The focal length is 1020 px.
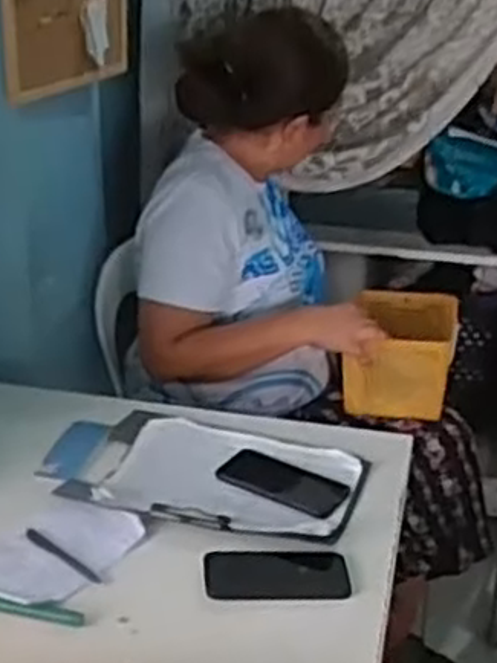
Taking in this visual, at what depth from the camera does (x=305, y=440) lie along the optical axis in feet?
4.528

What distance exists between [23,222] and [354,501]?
2.268 feet

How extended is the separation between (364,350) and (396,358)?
57mm

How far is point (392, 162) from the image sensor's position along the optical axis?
83.64 inches

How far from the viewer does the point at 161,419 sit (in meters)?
1.413

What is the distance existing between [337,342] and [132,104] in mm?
828

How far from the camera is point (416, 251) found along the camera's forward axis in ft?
8.012

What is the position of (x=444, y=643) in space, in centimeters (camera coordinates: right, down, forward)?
(40.6, 64.5, 205.4)

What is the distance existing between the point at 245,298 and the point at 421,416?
354 millimetres

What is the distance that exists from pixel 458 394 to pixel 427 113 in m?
0.680

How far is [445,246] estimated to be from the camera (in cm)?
242.0

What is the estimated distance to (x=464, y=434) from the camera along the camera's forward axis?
172.1 cm

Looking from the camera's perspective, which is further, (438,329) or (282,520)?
(438,329)

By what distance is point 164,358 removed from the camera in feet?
5.308

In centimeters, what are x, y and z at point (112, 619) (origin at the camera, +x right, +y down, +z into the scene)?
(-14.0, 29.7, 102.5)

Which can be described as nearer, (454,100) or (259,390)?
(259,390)

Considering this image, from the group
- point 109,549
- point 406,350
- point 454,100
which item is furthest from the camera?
point 454,100

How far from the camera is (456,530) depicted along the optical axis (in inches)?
70.39

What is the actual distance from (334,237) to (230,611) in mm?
1569

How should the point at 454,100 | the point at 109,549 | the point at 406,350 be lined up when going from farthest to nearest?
the point at 454,100
the point at 406,350
the point at 109,549

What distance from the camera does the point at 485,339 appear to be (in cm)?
240.1

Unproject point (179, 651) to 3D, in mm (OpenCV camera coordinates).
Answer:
(-69, 320, 990)
